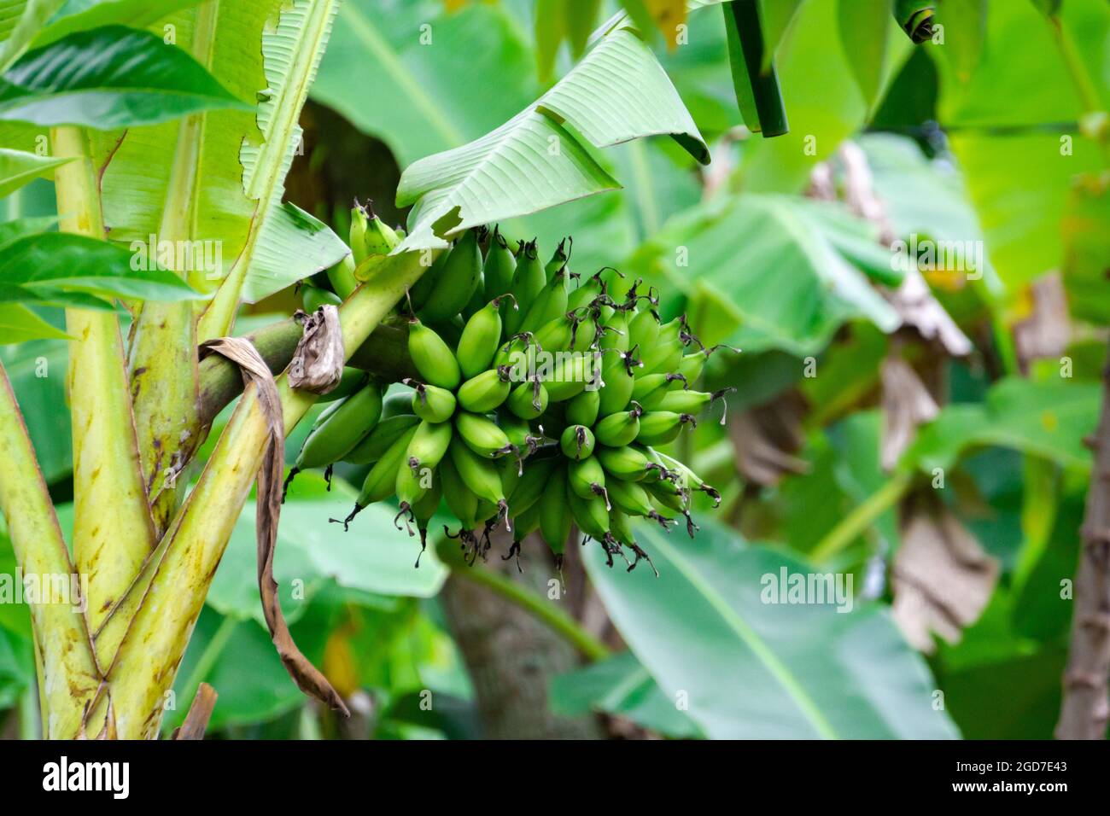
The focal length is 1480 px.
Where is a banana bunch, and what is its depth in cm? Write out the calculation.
Pixel: (528, 405)
Edges: (318, 421), (721, 398)
Size in the image = √((721 - 318)² + (421 - 398)²) = 404 px
Physical size ≈ 42.6 cm
Depth = focal length · physical size / size in the image = 1480 · 42.6 / 404 = 156.1 cm
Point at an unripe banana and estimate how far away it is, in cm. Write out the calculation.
Pixel: (380, 477)
Edges: (343, 530), (415, 428)
Size in the image = √((415 - 343)² + (530 - 428)²) = 125 px
Physical size ≈ 13.1 cm
Depth = focal length · physical size / size in the image = 1480 · 13.1 / 125 = 155.1 cm
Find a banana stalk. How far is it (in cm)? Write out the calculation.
Pixel: (100, 412)
Edges: (73, 128), (96, 625)
Size in the image = √((96 - 73)² + (625 - 128)²) = 498 px
Physical size ≈ 47.7 cm
Depth = focal length · physical size / size in the image = 1480 · 47.7 / 498 = 141.8 cm
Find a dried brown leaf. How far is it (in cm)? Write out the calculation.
Pixel: (271, 514)
Edges: (241, 338), (304, 690)
Size in the image = √((304 - 241)² + (690 - 338)²) = 358 px
Physical size ≈ 34.5 cm
Depth = focal length · physical size / size in the image = 1480 · 34.5 / 358 = 142.6 cm
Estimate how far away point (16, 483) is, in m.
1.390
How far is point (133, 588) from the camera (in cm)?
139.9
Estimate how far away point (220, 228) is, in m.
1.544
